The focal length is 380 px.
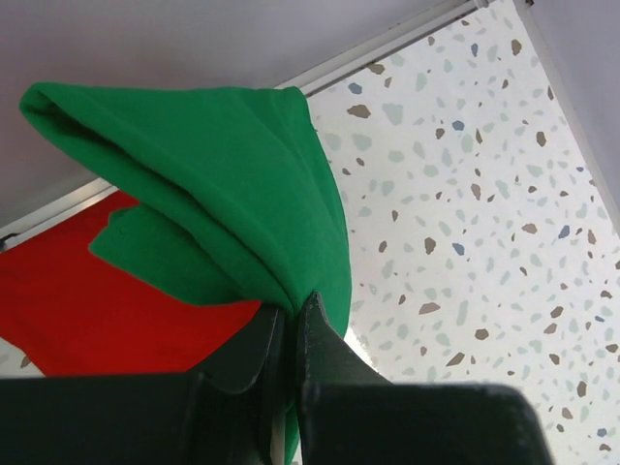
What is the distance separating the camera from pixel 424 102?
43.4 centimetres

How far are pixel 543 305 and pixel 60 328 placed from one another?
537mm

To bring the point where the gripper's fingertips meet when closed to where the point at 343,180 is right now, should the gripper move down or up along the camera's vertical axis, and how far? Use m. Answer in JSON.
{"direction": "up", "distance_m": 0.085}

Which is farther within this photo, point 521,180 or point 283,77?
point 521,180

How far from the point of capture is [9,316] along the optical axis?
32.2cm

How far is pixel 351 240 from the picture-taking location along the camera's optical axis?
0.418 m

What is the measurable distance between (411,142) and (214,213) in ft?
1.144

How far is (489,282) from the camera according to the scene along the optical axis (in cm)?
45.8

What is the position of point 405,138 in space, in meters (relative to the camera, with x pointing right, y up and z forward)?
(0.102, 0.111, 0.430)

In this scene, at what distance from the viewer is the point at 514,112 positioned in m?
0.461

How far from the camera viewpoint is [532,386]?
47.6 cm

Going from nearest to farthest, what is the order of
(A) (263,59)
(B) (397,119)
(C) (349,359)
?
1. (C) (349,359)
2. (A) (263,59)
3. (B) (397,119)

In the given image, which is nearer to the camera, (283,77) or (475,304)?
(283,77)

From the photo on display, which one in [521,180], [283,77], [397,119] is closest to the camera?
[283,77]

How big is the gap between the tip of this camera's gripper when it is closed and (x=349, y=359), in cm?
6.8

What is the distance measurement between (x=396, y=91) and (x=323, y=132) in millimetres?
100

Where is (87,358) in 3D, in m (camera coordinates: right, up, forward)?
(-0.204, -0.110, 0.333)

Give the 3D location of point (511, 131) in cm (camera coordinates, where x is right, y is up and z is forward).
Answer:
(24.1, 12.8, 46.1)

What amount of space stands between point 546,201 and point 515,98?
135 mm

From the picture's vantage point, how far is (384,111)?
0.424 m

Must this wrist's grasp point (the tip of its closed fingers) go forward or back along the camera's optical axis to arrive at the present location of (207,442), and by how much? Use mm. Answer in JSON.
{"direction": "back", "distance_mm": 110}

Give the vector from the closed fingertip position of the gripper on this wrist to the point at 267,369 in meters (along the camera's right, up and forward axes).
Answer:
(-0.002, -0.003, -0.071)

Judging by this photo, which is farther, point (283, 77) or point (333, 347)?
point (283, 77)

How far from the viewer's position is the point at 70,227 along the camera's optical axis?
1.085 feet

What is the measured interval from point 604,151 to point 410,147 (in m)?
0.276

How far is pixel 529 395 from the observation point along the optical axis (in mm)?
475

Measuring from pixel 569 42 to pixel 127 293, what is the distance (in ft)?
1.880
